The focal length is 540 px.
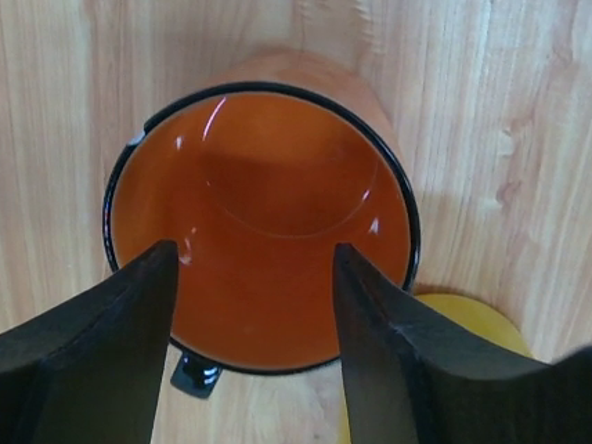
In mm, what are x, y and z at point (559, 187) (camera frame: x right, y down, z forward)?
(106, -14, 220)

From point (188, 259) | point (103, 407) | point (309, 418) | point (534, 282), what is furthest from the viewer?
point (309, 418)

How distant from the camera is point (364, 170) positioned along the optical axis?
0.714 ft

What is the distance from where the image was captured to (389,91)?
210 mm

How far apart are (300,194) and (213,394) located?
128 millimetres

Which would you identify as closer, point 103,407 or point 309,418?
point 103,407

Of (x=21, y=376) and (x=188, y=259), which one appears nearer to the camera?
(x=21, y=376)

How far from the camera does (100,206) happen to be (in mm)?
246

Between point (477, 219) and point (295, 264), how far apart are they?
8.1 cm

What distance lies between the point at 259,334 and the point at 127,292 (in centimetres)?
7.6

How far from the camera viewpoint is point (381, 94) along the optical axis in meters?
0.211

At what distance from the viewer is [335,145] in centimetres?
21.5

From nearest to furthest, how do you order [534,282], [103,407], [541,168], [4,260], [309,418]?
1. [103,407]
2. [541,168]
3. [534,282]
4. [4,260]
5. [309,418]

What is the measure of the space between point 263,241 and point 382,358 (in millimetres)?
142

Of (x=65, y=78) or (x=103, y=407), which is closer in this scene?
(x=103, y=407)

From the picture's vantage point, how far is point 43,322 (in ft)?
0.296

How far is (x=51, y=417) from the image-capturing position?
69mm

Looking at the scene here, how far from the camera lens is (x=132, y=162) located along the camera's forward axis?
142 mm

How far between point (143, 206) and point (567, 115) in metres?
0.162

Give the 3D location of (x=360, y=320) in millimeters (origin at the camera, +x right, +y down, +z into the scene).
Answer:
(12, 19, 105)

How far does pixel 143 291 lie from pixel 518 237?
0.568ft

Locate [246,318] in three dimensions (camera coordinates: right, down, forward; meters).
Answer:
(-0.016, 0.032, 0.180)

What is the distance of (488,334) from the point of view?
22.9 centimetres
